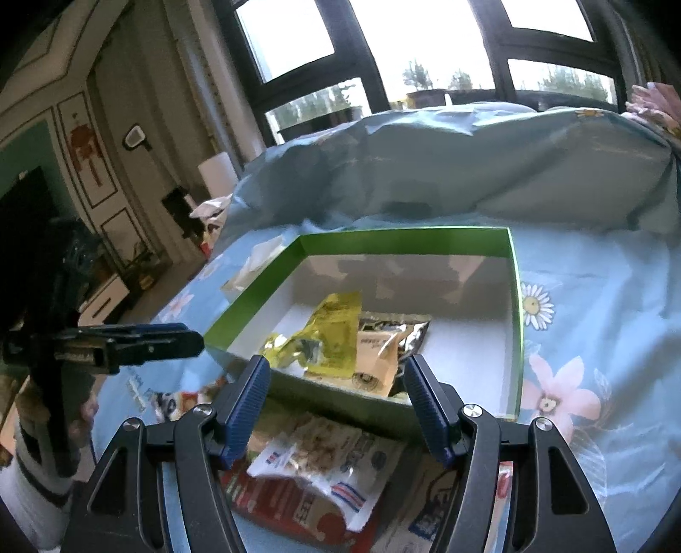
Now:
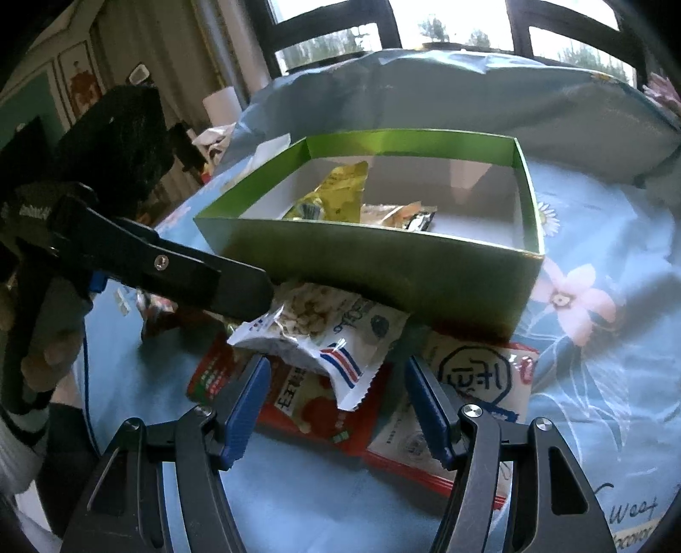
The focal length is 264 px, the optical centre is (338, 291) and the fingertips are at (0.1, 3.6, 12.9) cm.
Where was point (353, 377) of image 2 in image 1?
[358, 504]
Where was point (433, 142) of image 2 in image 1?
[425, 240]
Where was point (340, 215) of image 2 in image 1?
[338, 350]
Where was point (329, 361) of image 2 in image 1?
[338, 497]
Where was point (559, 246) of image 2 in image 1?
[551, 341]
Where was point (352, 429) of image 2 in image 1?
[358, 539]
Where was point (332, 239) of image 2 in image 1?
[333, 389]
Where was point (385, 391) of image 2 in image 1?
[384, 505]
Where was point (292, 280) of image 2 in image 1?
[299, 411]
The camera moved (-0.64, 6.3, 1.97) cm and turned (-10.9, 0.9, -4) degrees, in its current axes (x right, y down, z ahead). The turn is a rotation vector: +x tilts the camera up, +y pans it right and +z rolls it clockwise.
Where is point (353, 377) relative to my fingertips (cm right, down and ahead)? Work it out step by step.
Same point in image 1: (358, 504)
Lens distortion: too large to triangulate
Depth by eye ≈ 11.8 cm
Right of the camera ≈ 0.7 cm
Down from the camera ≈ 4.0 cm
Offset = (right, down, depth) − fingertips = (0.7, 4.0, 11.8) − (0.1, 3.6, 12.9) = (0.6, 0.4, -1.1) cm
Would the fingertips close on that exact spot? yes
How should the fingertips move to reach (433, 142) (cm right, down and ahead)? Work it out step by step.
Same point in image 1: (425, 240)
Lens distortion: too large to triangulate
Depth by eye ≈ 24.3 cm
Right of the camera ≈ 10.5 cm
Down from the camera ≈ -16.4 cm
Offset = (right, down, depth) − fingertips = (10.5, -16.4, 24.3) − (0.1, 3.6, 12.9) = (10.4, -20.0, 11.4) cm
Would the fingertips close on that exact spot? no
